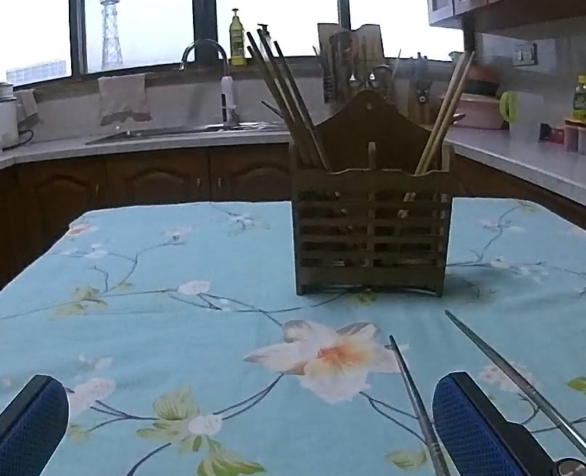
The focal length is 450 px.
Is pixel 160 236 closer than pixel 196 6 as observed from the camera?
Yes

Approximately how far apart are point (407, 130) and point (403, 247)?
0.118m

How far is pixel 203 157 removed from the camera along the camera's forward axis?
1404 millimetres

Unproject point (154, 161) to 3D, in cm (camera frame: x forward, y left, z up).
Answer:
(139.4, 44.8, 25.1)

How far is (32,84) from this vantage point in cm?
185.9

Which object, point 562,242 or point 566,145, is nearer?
point 562,242

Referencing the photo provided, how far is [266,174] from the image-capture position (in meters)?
1.434

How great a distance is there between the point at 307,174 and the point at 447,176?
12.4 centimetres

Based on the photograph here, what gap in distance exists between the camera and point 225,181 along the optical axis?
56.37 inches

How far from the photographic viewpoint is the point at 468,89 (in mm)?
1711

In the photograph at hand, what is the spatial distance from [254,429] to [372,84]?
1.667m

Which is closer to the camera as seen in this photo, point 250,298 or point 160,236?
point 250,298

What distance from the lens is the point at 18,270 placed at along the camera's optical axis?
1.378 m

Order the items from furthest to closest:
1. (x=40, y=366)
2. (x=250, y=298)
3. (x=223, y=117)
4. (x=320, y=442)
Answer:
(x=223, y=117) > (x=250, y=298) > (x=40, y=366) > (x=320, y=442)

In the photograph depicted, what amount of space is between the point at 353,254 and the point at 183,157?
1.107 meters

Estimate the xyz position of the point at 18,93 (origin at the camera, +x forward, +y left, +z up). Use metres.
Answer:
(1.730, 1.262, 0.689)

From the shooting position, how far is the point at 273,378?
0.290 meters

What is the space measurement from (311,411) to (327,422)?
15mm

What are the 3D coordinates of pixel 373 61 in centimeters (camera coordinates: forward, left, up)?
(170.2, -33.5, 71.3)

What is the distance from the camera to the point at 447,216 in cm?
38.7

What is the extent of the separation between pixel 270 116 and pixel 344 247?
5.218 ft

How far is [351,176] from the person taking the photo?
383mm

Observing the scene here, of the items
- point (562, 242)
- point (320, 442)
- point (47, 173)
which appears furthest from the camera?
point (47, 173)
